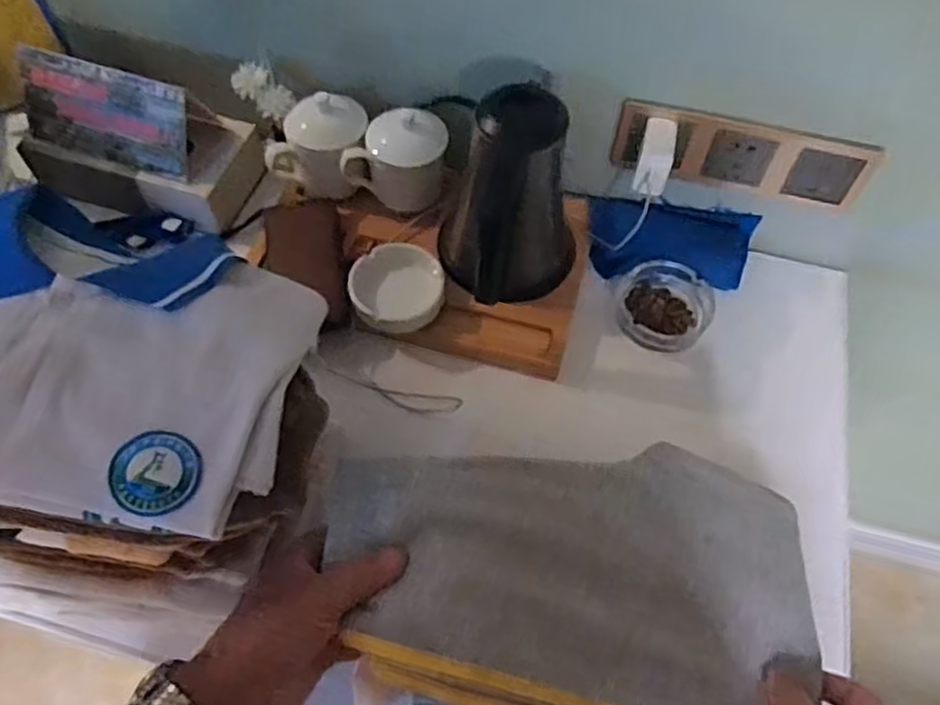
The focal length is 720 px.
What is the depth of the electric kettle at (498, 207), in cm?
73.1
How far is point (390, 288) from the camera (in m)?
0.76
